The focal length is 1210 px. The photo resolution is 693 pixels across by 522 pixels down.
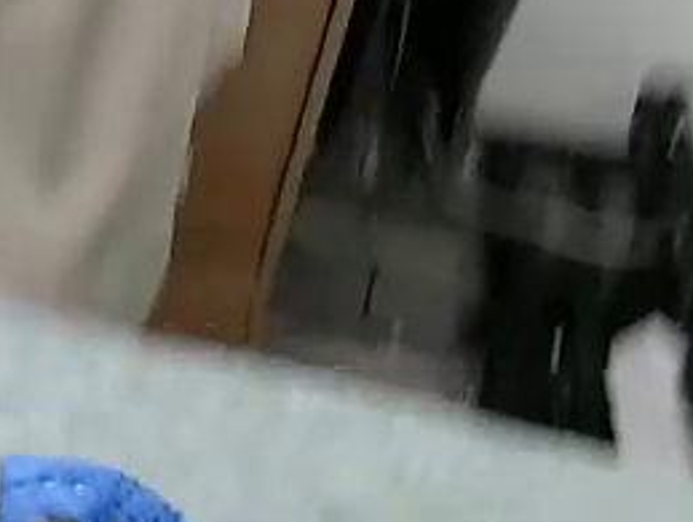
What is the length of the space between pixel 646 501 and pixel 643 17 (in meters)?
1.019

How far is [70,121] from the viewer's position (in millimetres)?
796

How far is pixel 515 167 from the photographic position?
1675mm

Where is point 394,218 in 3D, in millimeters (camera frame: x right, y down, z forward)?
(64, -58, 1715)

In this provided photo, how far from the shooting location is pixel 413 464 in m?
0.542

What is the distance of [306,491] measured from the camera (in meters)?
0.522

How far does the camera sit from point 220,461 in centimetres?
52.5

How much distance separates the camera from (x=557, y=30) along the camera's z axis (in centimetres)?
153.4

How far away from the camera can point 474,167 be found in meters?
1.713

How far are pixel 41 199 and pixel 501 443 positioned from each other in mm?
409

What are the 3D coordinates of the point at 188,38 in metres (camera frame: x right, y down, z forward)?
(-0.100, -0.141, 0.778)

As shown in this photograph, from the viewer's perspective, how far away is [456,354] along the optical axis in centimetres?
153.9

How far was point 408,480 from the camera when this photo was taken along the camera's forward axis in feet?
1.754

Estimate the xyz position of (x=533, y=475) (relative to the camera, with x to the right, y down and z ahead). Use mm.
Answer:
(81, 94, 548)
